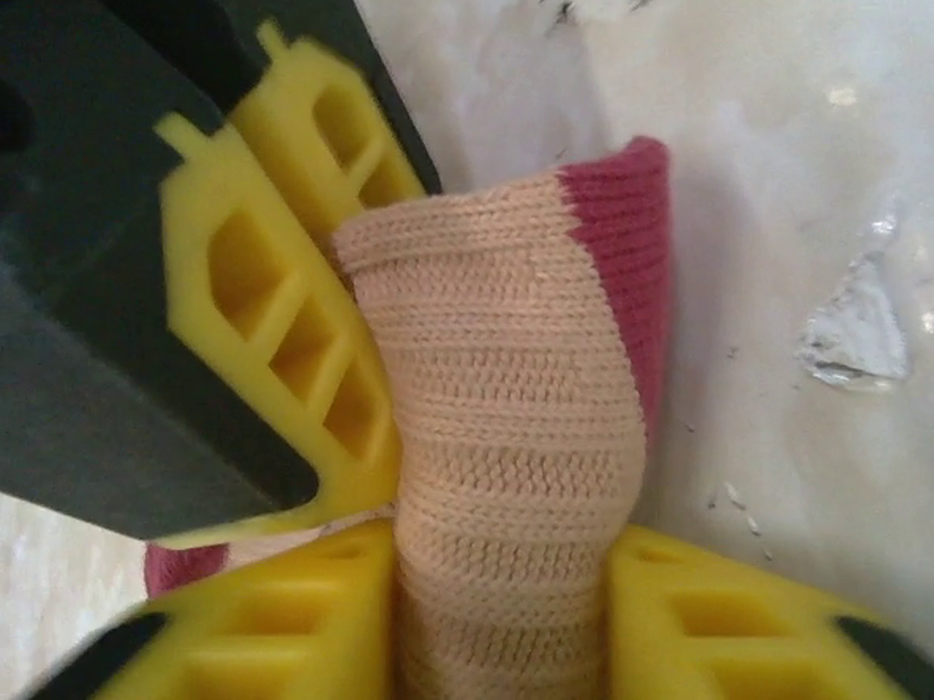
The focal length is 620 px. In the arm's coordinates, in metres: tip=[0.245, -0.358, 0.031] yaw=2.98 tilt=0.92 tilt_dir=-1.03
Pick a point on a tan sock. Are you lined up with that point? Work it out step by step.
Tan sock: at (522, 345)
Going straight down, the gripper lands at: (570, 540)
Error right in the image ≈ 0.019 m (as if seen from straight overhead; perspective puts the point's pixel left of the landing spot)
Error up in the image ≈ 0.027 m
Image right, in the arm's axes = (cos(yaw), sin(yaw)) = (cos(2.98), sin(2.98)) = (-0.987, 0.161)
Image up, in the arm's axes = (-sin(yaw), cos(yaw)) = (-0.161, -0.987)
Move = error right * image right + error up * image up = 0.019 * (-0.987, 0.161) + 0.027 * (-0.161, -0.987) = (-0.023, -0.024) m
New position = tip + move = (0.245, -0.358) + (-0.023, -0.024) = (0.222, -0.382) m
Distance to move = sqrt((-0.023)^2 + (-0.024)^2) = 0.033 m
Lined up (within 0.02 m)? 0.033 >= 0.02, so no
